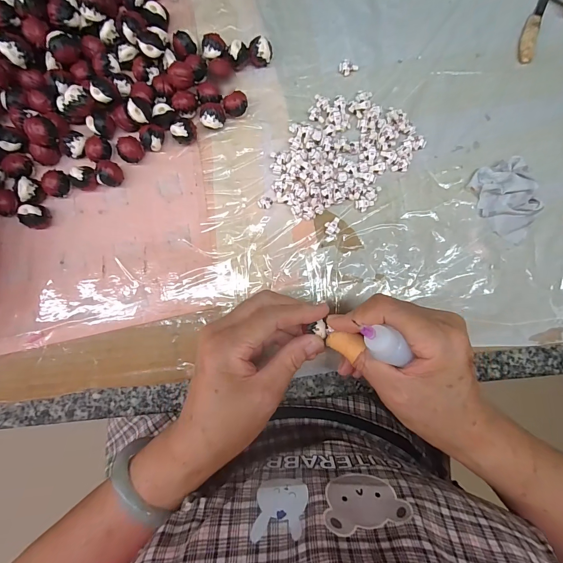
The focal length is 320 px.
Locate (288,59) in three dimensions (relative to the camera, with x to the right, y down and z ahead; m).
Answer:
(0.006, -0.198, 0.280)

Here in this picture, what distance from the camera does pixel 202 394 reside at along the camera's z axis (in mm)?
204

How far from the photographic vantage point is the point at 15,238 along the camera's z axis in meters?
0.259

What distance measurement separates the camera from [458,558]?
174 millimetres

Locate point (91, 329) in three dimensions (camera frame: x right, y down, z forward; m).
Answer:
(-0.153, 0.039, 0.257)

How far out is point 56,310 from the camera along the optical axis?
0.255 meters

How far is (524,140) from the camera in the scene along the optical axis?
11.19 inches

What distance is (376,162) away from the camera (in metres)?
0.275

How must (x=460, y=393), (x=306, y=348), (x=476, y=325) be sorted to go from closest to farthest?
1. (x=460, y=393)
2. (x=306, y=348)
3. (x=476, y=325)

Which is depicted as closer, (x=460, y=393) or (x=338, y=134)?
(x=460, y=393)

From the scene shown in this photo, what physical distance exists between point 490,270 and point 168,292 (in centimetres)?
27.9

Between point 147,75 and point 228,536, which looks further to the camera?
point 147,75

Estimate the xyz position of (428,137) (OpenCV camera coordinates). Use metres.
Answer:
(0.133, -0.131, 0.284)

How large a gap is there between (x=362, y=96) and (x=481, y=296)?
205 mm

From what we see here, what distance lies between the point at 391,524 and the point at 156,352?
0.657 ft

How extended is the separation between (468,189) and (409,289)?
104mm

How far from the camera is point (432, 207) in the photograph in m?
0.280

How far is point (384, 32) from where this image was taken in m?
0.288

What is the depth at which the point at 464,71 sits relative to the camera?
0.290m

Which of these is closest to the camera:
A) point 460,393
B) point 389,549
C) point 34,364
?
point 389,549

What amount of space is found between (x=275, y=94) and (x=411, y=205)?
155 mm

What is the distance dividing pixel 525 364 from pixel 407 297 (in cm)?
12.9

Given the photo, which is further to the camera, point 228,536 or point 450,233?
point 450,233
